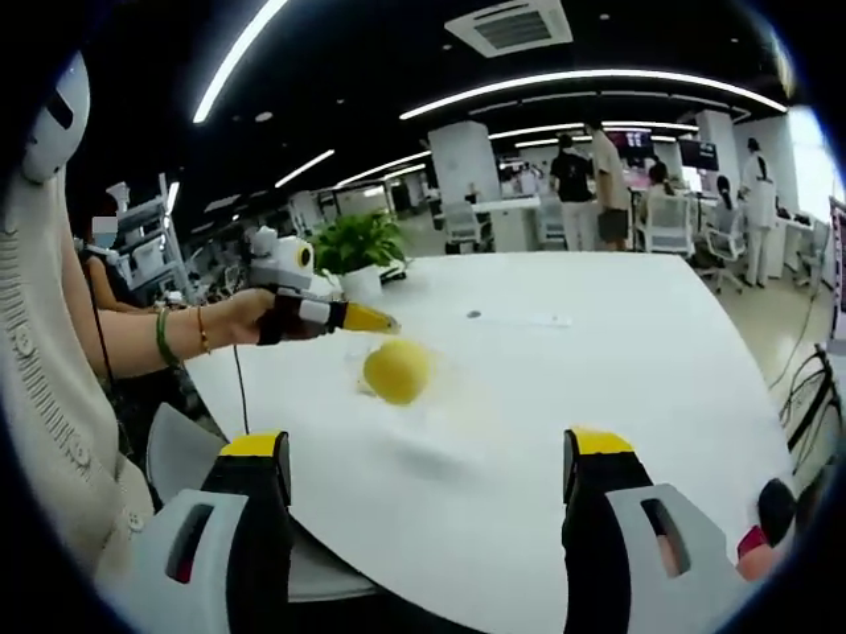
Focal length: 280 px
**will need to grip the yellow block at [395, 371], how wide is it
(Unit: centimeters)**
I'd estimate 7.5cm.

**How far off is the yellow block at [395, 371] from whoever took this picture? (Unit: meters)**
Looks like 0.303m.

